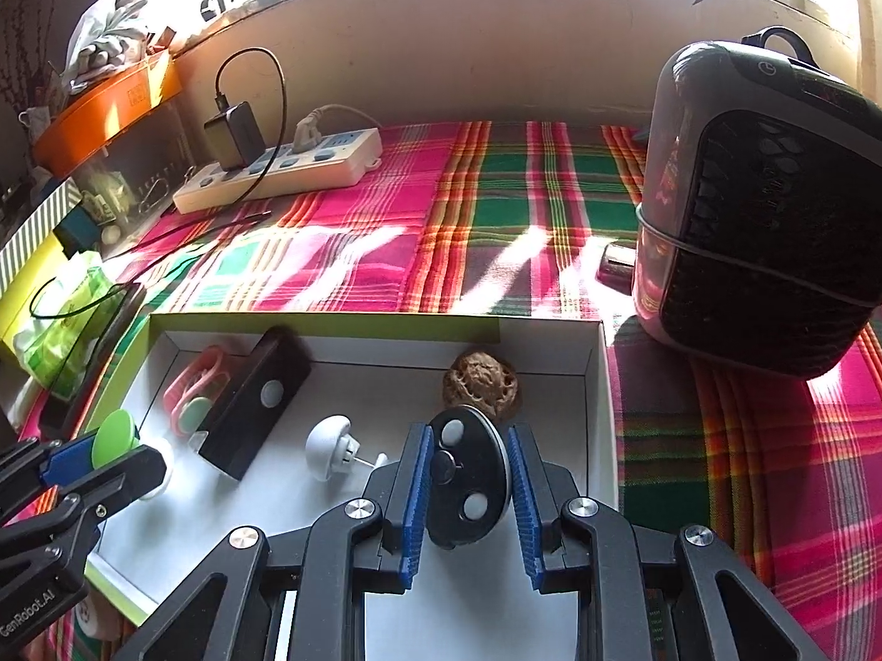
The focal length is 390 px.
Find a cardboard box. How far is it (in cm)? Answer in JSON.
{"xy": [473, 648], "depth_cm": 9.8}
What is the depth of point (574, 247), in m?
0.217
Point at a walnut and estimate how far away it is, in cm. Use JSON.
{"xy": [484, 383], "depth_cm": 13.8}
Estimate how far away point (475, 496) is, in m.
0.111
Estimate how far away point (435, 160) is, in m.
0.312
